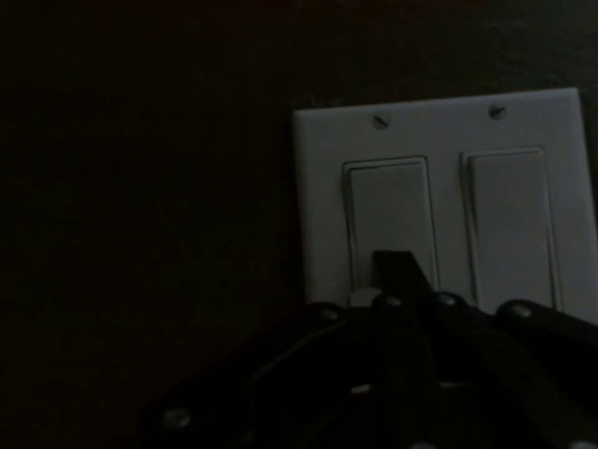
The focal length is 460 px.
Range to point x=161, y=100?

Looks like 17.6 cm.

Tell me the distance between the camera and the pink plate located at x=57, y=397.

This photo doesn't show any pink plate.

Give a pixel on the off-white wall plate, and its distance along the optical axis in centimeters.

x=321, y=205, 17.0 cm

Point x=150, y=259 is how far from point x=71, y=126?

5.8 cm or so.

